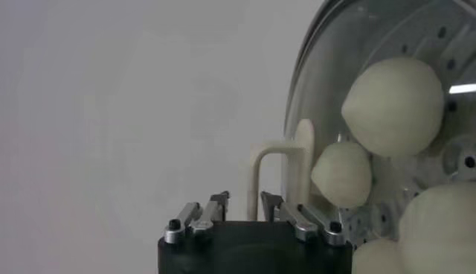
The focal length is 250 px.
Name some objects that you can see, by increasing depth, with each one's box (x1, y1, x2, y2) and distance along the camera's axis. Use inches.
- white steamed bun: [399, 182, 476, 274]; 4.8 in
- white steamed bun: [341, 58, 444, 156]; 6.5 in
- white steamed bun: [311, 142, 372, 208]; 9.3 in

